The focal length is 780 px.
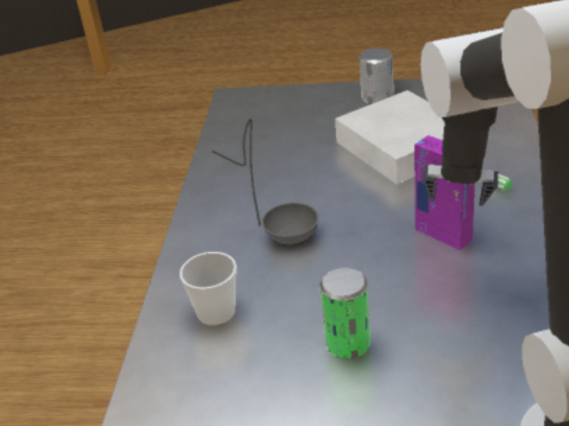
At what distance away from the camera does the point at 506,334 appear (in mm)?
1150

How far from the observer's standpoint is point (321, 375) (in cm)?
112.6

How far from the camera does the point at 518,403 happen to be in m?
1.050

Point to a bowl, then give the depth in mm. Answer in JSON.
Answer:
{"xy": [290, 223], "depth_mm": 1415}

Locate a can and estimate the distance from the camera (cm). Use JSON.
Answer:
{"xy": [375, 75], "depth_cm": 170.8}

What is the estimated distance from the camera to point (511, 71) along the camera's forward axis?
78.4cm

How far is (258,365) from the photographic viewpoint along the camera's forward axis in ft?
3.785

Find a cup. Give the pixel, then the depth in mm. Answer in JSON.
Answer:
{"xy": [215, 298], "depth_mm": 1189}

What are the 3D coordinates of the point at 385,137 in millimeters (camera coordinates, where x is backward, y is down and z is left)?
(-1525, -149, -199)

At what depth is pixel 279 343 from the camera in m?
1.185

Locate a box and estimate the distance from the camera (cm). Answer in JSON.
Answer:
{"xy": [449, 203], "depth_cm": 127.7}

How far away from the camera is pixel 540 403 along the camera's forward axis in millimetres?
905

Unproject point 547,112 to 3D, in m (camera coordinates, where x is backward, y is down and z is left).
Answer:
(-0.764, -0.100, -0.261)

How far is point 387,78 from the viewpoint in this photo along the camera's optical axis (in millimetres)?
1718
